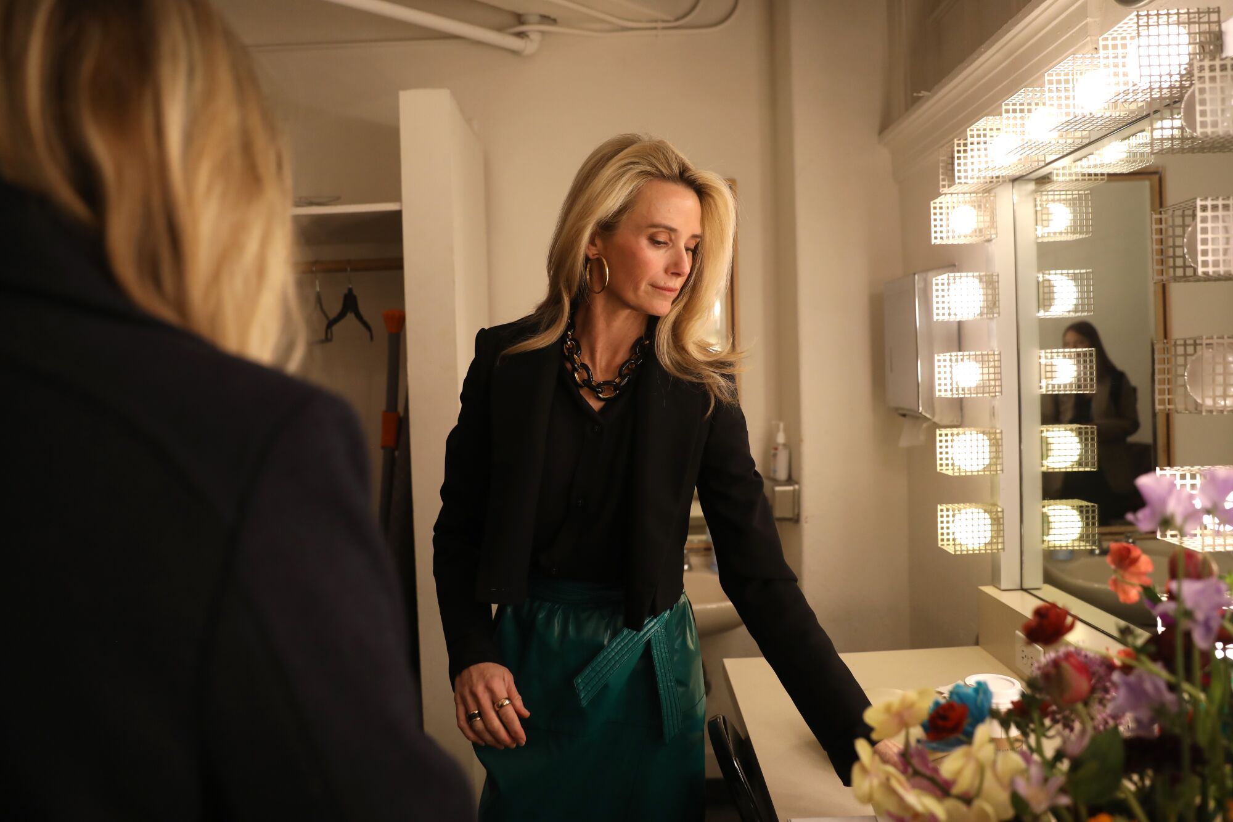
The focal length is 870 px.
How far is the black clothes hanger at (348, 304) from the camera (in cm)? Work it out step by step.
Opposite edges: (349, 265), (323, 342)
True size ≈ 27.2 cm
Apparent size = √((349 - 323)² + (342 - 265)²) = 81 px
Distance = focal length × true size / apparent size = 870 × 27.2 / 81 = 292.1 cm
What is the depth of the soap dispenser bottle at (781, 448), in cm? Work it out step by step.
Opposite edges: (780, 422), (780, 481)
True size ≈ 19.9 cm
Apparent size = 481 - 422 = 59 px
Distance = focal length × true size / apparent size = 870 × 19.9 / 59 = 293.4 cm
